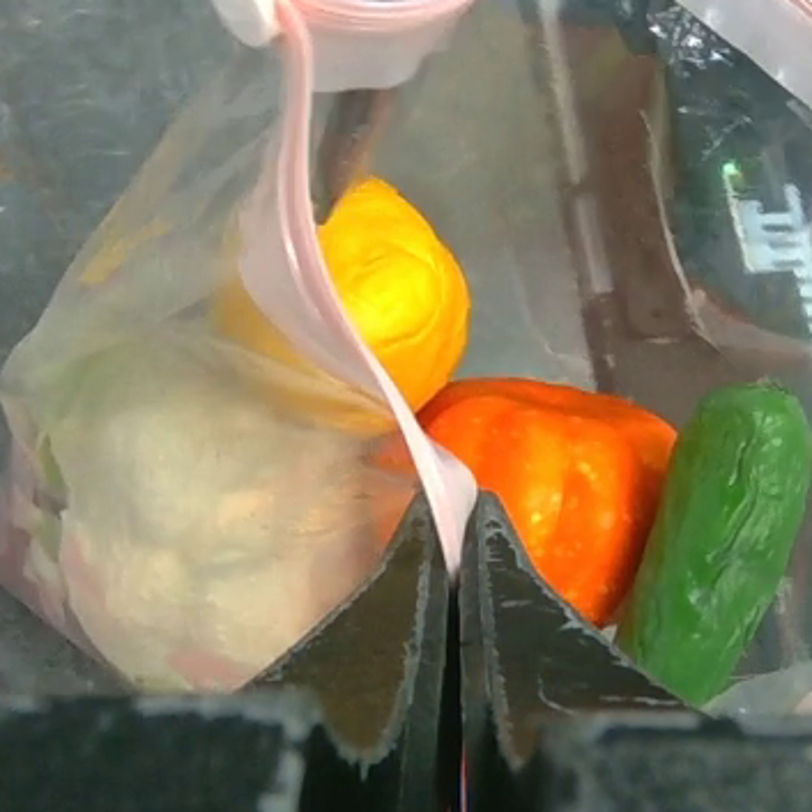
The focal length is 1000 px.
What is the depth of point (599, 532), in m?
0.21
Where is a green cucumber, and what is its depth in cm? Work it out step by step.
Location: (741, 461)
Edge pixels: (655, 521), (787, 562)
Size in the image = √((787 - 655)² + (562 - 521)²) = 138 px
Real size ≈ 2.9 cm
Depth = focal length · real size / size in the image = 1000 · 2.9 / 138 = 21.0 cm
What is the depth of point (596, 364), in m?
0.48
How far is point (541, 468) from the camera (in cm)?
21.3
